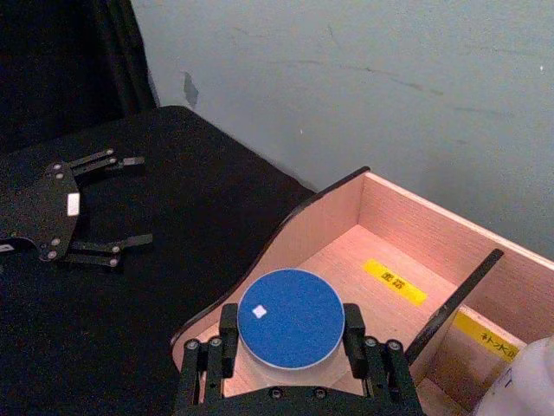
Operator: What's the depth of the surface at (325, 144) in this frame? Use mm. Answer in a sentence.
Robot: The surface at (325, 144) lies at roughly 428 millimeters from the camera.
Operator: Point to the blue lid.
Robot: (291, 318)
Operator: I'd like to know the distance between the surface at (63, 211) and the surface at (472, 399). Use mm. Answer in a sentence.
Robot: Going straight from the surface at (63, 211) to the surface at (472, 399) covers 309 millimeters.
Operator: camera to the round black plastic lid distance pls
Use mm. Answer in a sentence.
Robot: I can't tell, because I don't see any round black plastic lid.
